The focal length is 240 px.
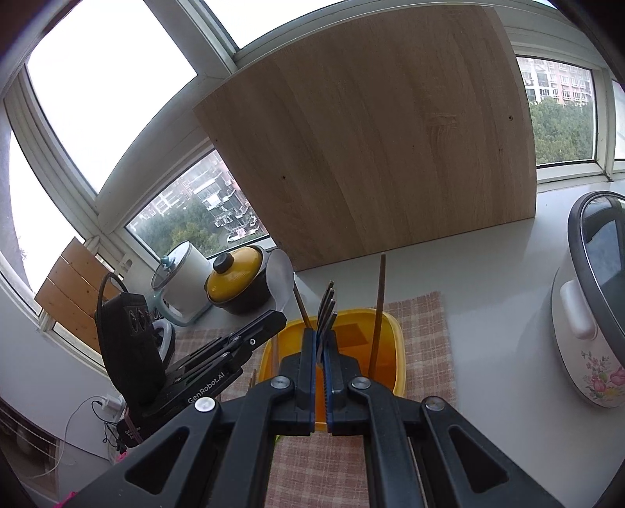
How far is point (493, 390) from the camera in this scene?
215mm

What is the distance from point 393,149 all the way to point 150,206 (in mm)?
709

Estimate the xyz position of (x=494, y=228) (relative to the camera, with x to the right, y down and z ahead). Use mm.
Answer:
(349, -85, 366)

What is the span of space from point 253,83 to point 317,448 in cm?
55.3

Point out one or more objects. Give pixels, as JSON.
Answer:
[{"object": "dark metal fork", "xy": [326, 305]}, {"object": "flowered rice cooker", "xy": [594, 305]}]

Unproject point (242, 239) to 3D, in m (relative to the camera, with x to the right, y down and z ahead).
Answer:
(-0.216, -0.095, 0.688)

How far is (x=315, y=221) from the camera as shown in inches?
17.57

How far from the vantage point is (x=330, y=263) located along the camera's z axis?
0.510m

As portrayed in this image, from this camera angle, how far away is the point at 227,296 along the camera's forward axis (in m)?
0.471

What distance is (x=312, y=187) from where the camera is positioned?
399 millimetres

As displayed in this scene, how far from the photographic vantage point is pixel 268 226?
18.55 inches

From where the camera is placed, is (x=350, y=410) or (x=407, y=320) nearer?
(x=350, y=410)

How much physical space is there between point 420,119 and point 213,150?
0.421m

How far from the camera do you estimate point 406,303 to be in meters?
0.365

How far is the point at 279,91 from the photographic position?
11.36 inches

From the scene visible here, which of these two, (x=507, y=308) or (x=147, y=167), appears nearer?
(x=507, y=308)

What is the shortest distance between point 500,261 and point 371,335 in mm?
279

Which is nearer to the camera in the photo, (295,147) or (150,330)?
(150,330)
